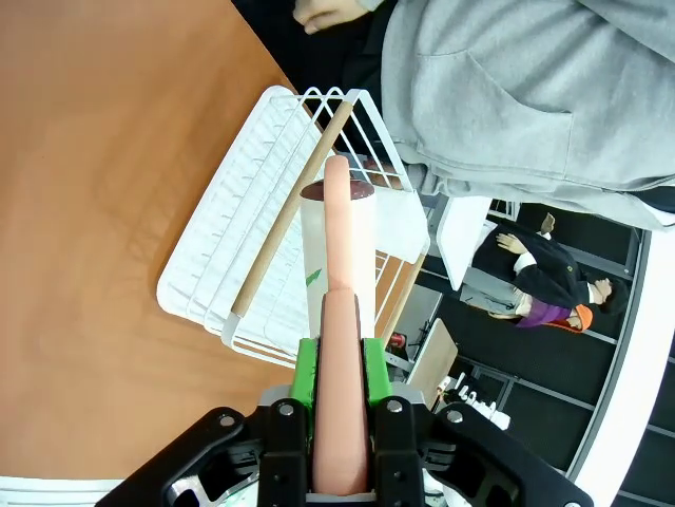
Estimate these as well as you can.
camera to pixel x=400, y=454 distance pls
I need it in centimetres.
~8.0cm.
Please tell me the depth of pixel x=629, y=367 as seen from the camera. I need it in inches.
~138.2in.
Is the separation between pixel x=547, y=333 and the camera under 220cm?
No.
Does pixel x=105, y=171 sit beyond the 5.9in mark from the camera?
Yes.
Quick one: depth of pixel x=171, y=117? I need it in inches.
~13.8in.
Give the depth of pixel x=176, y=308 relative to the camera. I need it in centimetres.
~42.1cm.
